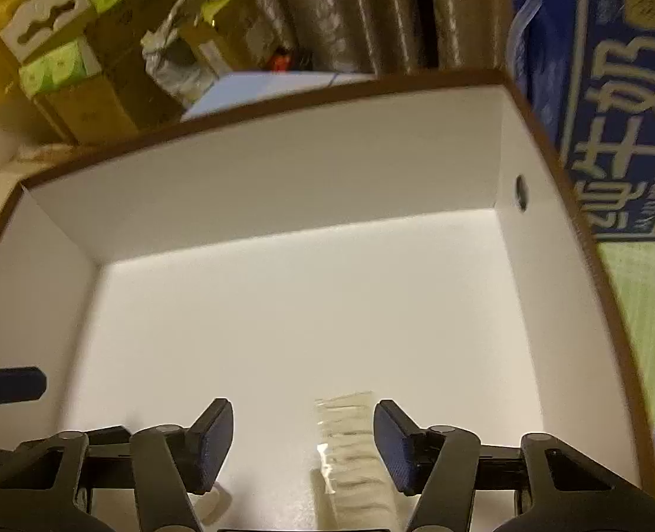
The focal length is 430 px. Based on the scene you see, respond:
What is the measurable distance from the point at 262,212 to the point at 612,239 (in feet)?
0.808

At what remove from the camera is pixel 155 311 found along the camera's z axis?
0.309 m

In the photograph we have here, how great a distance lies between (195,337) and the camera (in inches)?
11.29

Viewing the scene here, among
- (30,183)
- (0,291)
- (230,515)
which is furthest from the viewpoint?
(30,183)

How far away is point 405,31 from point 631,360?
1.328 metres

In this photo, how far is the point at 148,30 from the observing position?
892 mm

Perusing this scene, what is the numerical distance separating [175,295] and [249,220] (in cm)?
7.8

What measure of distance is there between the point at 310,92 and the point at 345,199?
0.268ft

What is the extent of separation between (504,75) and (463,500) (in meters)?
0.217

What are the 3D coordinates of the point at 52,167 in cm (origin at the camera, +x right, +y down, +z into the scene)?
(-19.3, -7.4, 26.3)

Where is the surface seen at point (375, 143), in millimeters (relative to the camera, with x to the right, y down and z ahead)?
(28, -72, 250)

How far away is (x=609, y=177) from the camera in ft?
0.707

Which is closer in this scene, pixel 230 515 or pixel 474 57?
pixel 230 515

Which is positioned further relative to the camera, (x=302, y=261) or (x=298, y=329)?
(x=302, y=261)

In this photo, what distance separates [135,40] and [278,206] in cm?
85.8

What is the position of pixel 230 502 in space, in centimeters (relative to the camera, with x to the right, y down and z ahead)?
(-5.2, 12.9, 21.2)

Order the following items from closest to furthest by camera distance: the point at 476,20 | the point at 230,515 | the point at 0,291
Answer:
the point at 230,515 < the point at 0,291 < the point at 476,20

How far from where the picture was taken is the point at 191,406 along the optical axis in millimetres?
255

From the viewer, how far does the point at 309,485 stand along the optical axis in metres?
0.213

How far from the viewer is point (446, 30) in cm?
114.0

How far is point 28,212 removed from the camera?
271 millimetres

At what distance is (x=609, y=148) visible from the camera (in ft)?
0.653

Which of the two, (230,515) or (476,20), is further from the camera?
(476,20)
